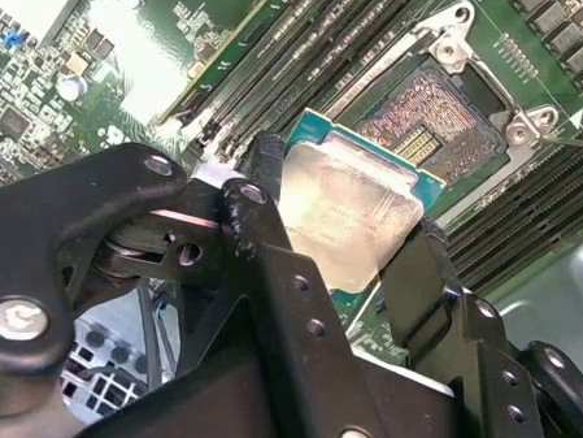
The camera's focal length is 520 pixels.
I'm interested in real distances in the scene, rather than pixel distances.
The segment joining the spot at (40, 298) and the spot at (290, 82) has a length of 159 mm.
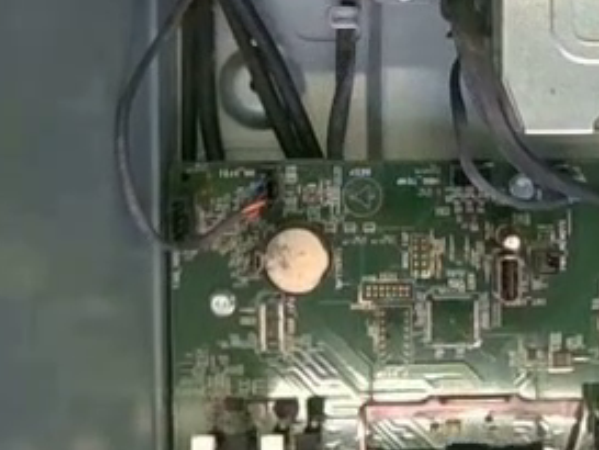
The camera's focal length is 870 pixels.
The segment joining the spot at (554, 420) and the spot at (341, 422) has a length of 68 mm.
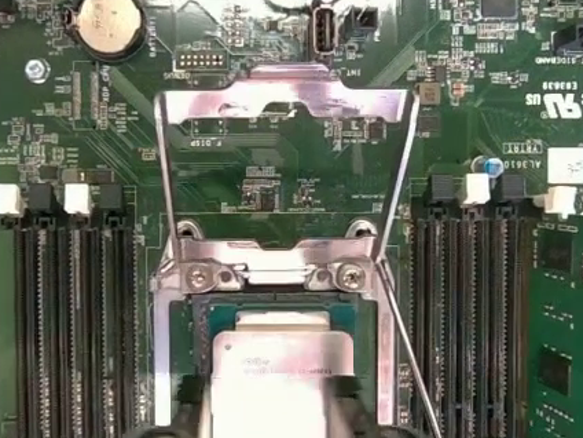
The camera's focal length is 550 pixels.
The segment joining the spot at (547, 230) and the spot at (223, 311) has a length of 98 mm.
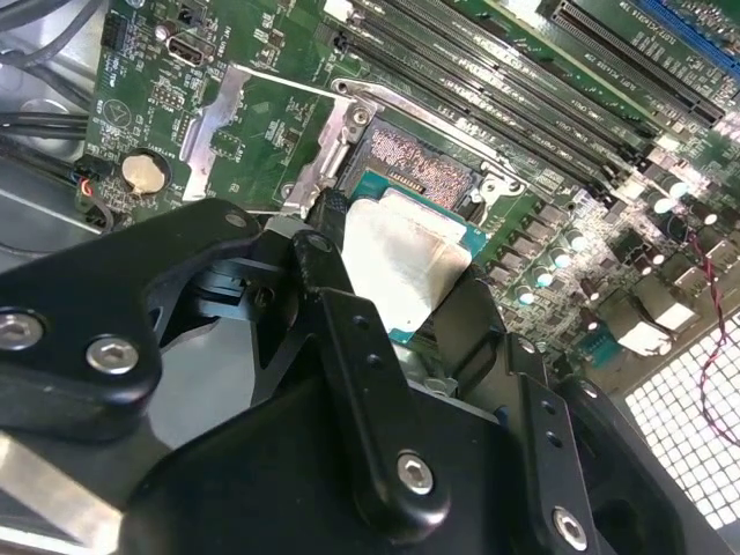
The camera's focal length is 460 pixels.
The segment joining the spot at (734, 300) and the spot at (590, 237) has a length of 72 mm.
